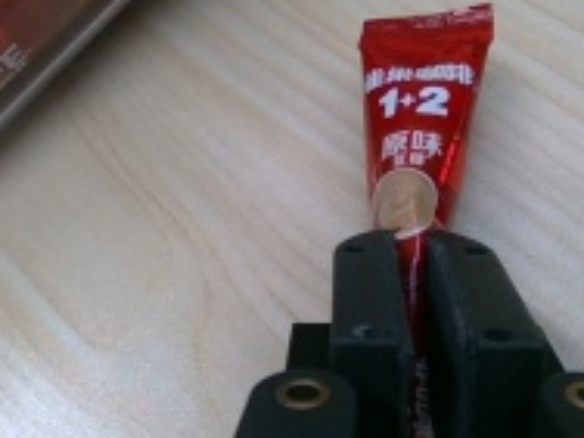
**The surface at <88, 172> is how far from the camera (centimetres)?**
15.2 centimetres

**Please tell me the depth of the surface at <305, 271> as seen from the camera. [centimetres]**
13.4 centimetres

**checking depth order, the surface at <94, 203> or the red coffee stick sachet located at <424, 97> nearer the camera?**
the red coffee stick sachet located at <424, 97>

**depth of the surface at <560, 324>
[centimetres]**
12.2 centimetres

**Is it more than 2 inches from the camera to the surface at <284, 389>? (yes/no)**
yes

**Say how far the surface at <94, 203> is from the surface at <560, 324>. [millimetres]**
98 millimetres

